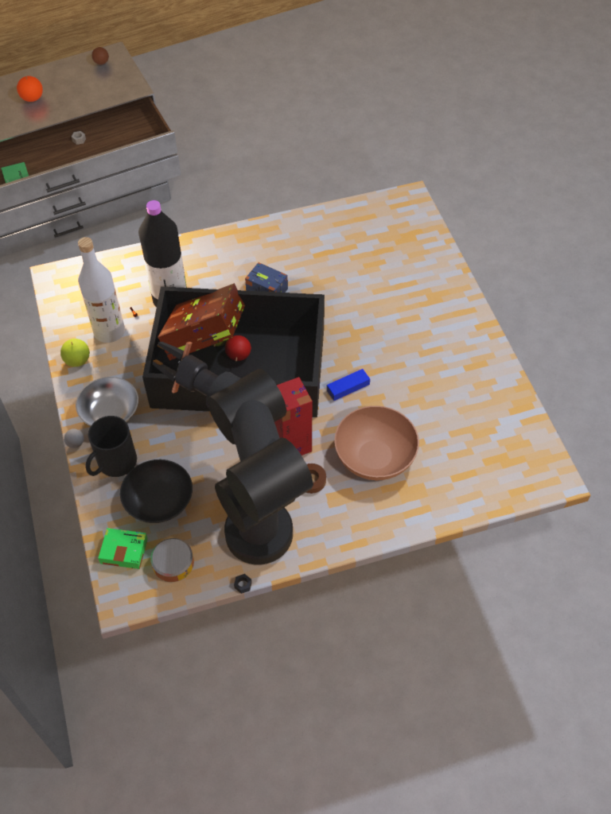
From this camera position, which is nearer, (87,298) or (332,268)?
(87,298)

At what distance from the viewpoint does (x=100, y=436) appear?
2.109m

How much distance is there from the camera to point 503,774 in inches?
96.98

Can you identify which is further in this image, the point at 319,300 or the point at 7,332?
the point at 7,332

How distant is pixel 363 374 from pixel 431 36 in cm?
248.3

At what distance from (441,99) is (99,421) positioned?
2457 millimetres

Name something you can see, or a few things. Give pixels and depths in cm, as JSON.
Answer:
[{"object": "bowl", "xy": [107, 400], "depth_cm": 222.5}, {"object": "bottle", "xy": [161, 250], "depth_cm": 220.0}]

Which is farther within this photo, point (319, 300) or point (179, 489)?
point (319, 300)

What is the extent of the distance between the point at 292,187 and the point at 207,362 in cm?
155.9

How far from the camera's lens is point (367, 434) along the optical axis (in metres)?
2.164

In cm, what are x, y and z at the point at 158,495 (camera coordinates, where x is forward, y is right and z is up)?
(208.5, -31.3, -18.9)

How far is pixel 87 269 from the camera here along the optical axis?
2142 millimetres

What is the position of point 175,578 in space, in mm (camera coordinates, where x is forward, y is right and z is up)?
(1960, -261, -343)

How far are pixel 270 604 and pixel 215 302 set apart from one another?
3.166 ft

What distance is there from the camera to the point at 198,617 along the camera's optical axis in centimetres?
270.4

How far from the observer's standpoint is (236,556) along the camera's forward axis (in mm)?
1995

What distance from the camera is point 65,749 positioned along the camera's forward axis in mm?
2431

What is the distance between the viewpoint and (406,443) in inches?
83.96
